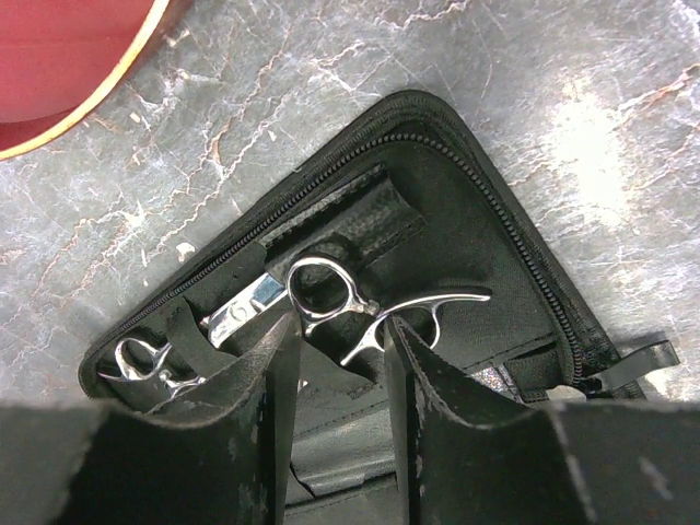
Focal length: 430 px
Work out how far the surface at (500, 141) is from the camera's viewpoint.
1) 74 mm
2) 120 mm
2)
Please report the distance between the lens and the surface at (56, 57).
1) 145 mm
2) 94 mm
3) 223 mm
1)
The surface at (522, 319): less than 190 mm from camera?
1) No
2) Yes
2)
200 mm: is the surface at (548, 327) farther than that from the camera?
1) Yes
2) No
2)
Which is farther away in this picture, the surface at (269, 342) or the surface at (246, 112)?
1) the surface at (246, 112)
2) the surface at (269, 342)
1)
